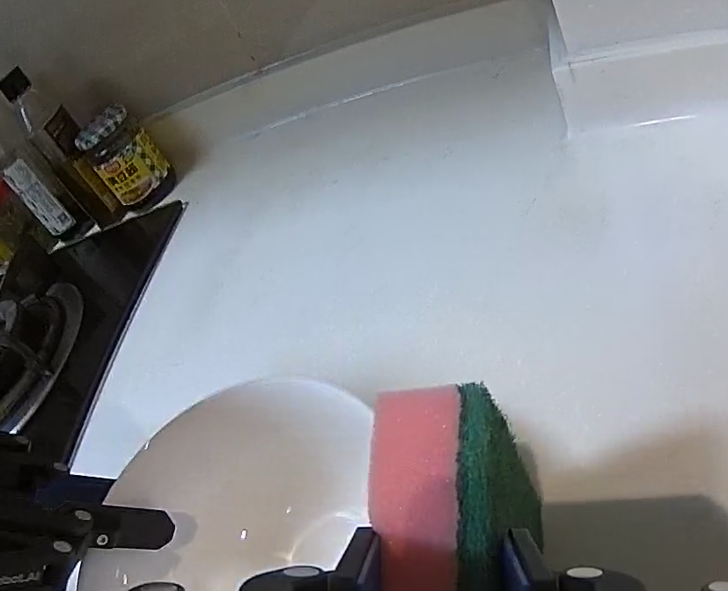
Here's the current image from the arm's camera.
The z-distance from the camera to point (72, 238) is 65.3 cm.
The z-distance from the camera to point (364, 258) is 38.9 cm.
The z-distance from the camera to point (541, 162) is 38.7 cm.
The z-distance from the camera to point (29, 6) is 58.1 cm.
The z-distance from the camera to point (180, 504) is 28.2 cm.
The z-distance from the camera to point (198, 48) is 60.2 cm.
